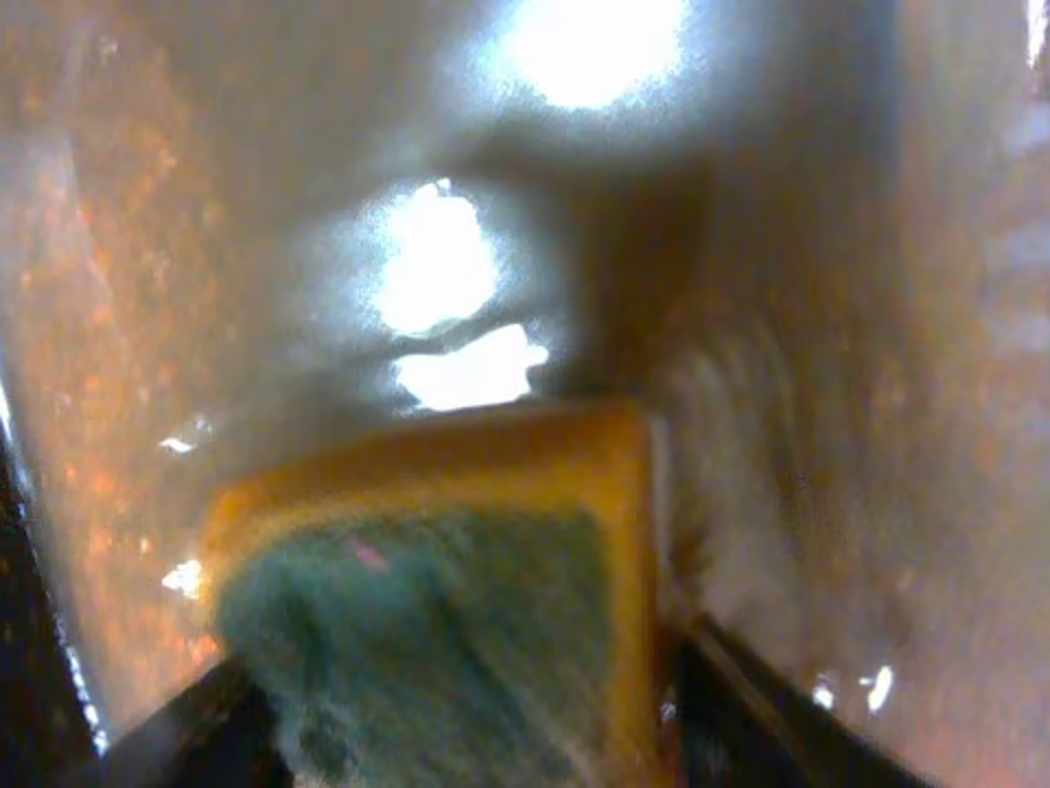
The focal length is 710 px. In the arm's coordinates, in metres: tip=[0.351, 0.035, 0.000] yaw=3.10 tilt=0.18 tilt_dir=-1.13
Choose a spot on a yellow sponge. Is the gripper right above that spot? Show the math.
Yellow sponge: at (451, 572)
Going straight down, the gripper lands at: (488, 651)
Error right in the image ≈ -0.002 m
Error up in the image ≈ 0.022 m
Image right, in the arm's axes = (cos(yaw), sin(yaw)) = (cos(3.10), sin(3.10)) = (-0.999, 0.042)
Image up, in the arm's axes = (-sin(yaw), cos(yaw)) = (-0.042, -0.999)
Move = error right · image right + error up · image up = -0.002 · (-0.999, 0.042) + 0.022 · (-0.042, -0.999) = (0.001, -0.022) m
Target = tip + move = (0.351, 0.035) + (0.001, -0.022) = (0.352, 0.013) m
Length of the move = √(0.001² + (-0.022)²) = 0.022 m
Lined up (within 0.02 m)? 0.022 ≥ 0.02, so no
